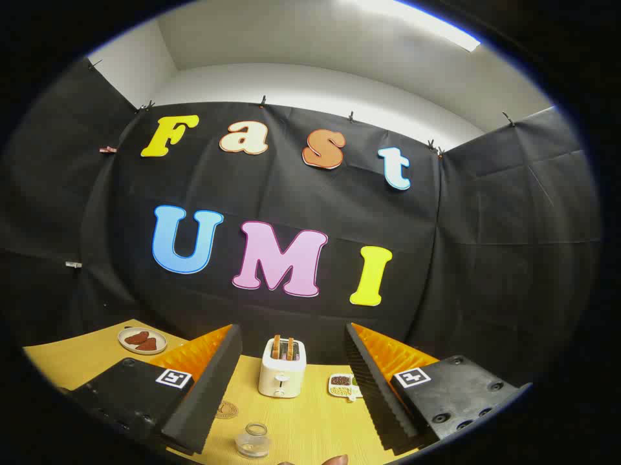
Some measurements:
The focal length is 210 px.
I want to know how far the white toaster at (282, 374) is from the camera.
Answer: That's 40.4 centimeters.
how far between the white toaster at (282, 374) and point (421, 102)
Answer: Looks like 194.5 centimeters.
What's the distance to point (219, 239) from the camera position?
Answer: Approximately 76.9 centimeters.
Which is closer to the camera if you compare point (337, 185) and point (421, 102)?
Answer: Point (337, 185), by the look of it.
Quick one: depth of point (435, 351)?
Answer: Somewhere near 70.9 centimeters.
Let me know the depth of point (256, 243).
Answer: It's about 78.3 centimeters away.
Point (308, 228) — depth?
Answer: Somewhere near 82.8 centimeters.
